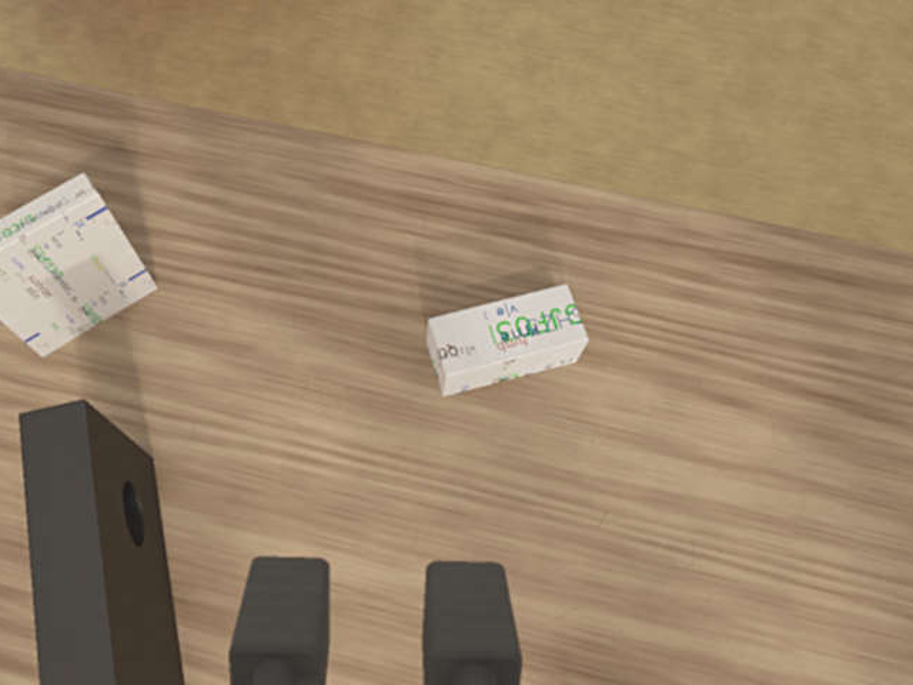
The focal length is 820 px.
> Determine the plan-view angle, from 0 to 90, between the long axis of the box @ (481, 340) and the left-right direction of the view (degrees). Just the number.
17
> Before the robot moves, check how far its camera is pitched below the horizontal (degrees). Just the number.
68
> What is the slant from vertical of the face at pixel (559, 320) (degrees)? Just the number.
90
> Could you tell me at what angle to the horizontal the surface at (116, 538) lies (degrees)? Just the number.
90
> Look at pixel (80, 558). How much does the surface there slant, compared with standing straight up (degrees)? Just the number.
90
